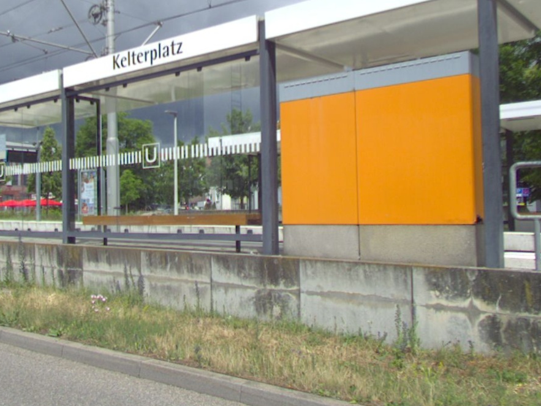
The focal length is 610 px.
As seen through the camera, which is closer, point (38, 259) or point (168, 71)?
point (168, 71)

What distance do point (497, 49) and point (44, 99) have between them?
22.4ft

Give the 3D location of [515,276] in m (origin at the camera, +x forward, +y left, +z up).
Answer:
(5.60, -2.01, -0.60)

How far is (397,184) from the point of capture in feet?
20.7

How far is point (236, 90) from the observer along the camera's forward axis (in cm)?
992

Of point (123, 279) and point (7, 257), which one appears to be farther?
point (7, 257)

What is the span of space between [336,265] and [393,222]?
0.69 meters

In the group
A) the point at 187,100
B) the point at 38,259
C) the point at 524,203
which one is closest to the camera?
the point at 524,203

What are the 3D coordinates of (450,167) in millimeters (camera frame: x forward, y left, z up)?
(6090, -1631, 324)

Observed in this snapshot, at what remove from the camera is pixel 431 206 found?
6154mm

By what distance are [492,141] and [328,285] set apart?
79.7 inches

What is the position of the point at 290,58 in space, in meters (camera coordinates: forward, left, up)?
(7.80, -0.22, 1.76)

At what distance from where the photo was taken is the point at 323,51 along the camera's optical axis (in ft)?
25.3

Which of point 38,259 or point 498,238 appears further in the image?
point 38,259

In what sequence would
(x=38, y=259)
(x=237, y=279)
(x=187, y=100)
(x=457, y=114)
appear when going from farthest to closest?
(x=187, y=100)
(x=38, y=259)
(x=237, y=279)
(x=457, y=114)

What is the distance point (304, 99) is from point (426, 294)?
236 cm

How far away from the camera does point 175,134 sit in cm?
2208

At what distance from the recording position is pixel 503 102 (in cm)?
578

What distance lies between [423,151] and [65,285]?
546cm

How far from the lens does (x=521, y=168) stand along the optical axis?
577cm

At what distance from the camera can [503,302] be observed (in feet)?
18.4

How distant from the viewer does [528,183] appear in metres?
5.79

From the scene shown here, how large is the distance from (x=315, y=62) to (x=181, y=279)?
3.26 meters
